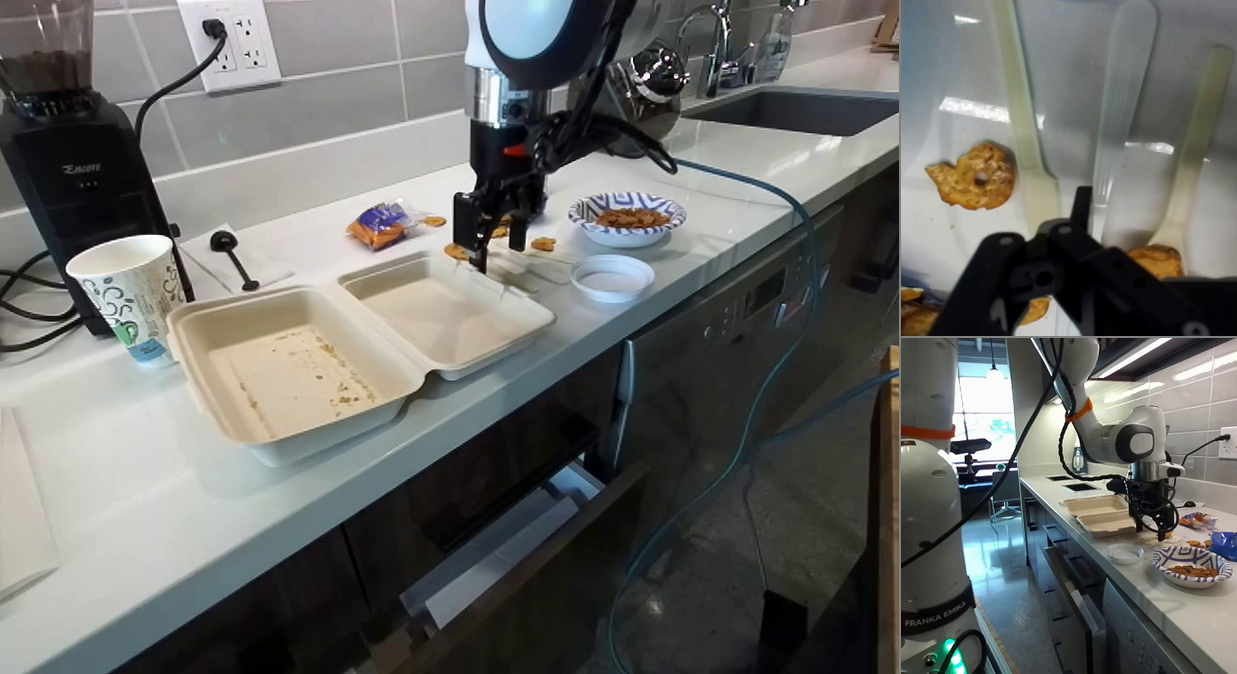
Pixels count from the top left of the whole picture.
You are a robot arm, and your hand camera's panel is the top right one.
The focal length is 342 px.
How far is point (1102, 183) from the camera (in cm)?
17.1
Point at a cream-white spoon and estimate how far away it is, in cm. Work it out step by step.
Location: (1181, 191)
Edges: (1169, 246), (1213, 47)
Size in the image = √((1213 − 1169)² + (246 − 47)²) = 204 px
Real size ≈ 10.2 cm
Depth = focal length × real size / size in the image = 342 × 10.2 / 204 = 17.1 cm
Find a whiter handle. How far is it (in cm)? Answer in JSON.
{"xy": [1124, 94], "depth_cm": 15.1}
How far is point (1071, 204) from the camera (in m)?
0.18
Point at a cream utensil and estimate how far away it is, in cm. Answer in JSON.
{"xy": [1023, 116], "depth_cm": 15.4}
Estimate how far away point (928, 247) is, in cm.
18.6
